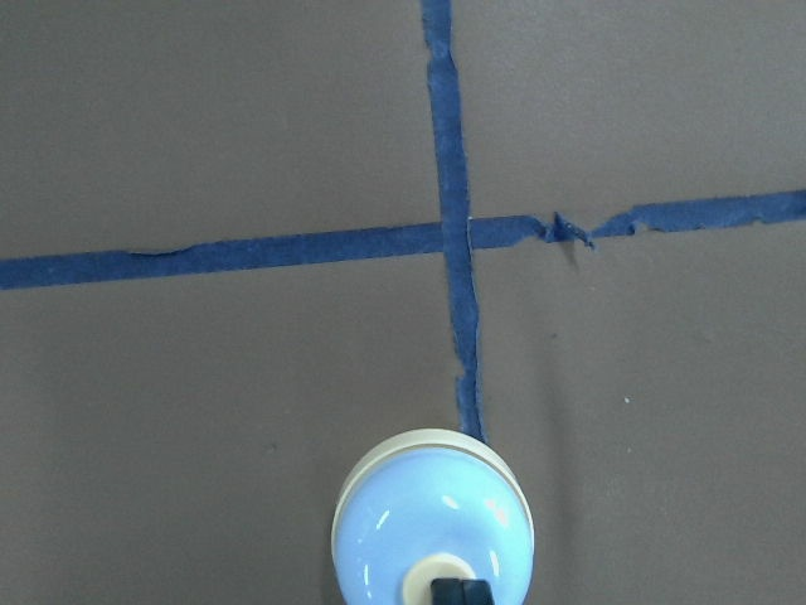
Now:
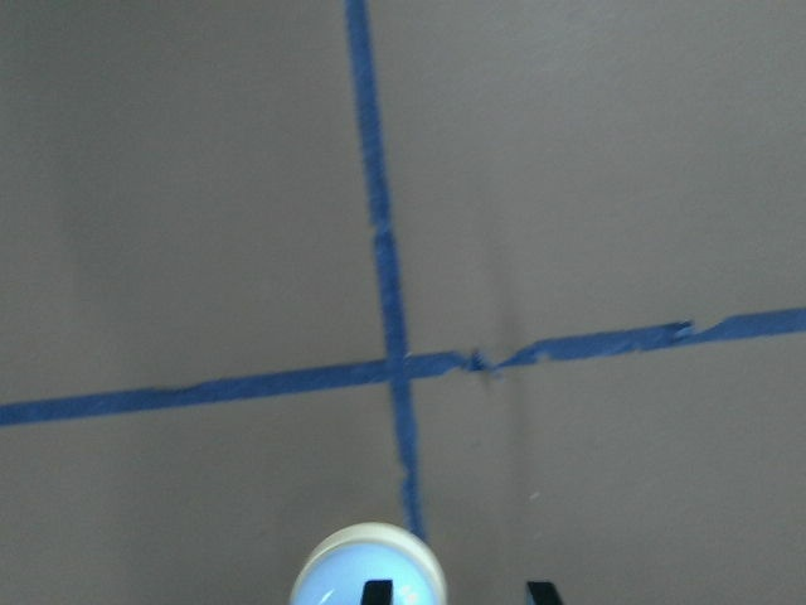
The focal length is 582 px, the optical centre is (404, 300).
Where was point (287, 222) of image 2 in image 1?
[318, 36]
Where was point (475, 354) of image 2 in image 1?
[557, 221]
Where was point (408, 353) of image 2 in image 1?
[471, 216]
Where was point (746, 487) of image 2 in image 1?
out of view
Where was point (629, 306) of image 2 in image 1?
[750, 166]
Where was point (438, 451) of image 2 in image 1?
[506, 344]
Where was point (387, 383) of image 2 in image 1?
[442, 253]
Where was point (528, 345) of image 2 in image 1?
[624, 211]
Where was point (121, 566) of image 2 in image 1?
[73, 491]
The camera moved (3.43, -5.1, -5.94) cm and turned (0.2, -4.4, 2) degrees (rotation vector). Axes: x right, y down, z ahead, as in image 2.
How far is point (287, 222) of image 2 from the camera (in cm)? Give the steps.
Same point in image 1: (318, 36)
Lens distortion: small
With the camera's turn undone = (318, 36) rotated by (-0.2, 4.4, -2) degrees = (354, 43)
Shift in y = 43 - 222 = -179 px
Pixels from centre = 43 - 300 = -257 px
Depth = (focal length * move down - pixels from centre * move ahead) / shift = (582 * (-5.1) - (-257) * (-5.94)) / (-179) = (-2968.2 - 1526.58) / (-179) = -4494.78 / (-179) = 25.1 cm
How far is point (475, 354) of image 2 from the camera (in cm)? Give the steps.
Same point in image 1: (557, 221)
Lens distortion: small
With the camera's turn undone = (557, 221) rotated by (-0.2, 4.4, -2) degrees = (603, 215)
Shift in y = 215 - 354 = -139 px
Pixels from centre = 215 - 300 = -85 px
Depth = (focal length * move down - pixels from centre * move ahead) / shift = (582 * (-5.1) - (-85) * (-5.94)) / (-139) = (-2968.2 - 504.9) / (-139) = -3473.1 / (-139) = 25.0 cm
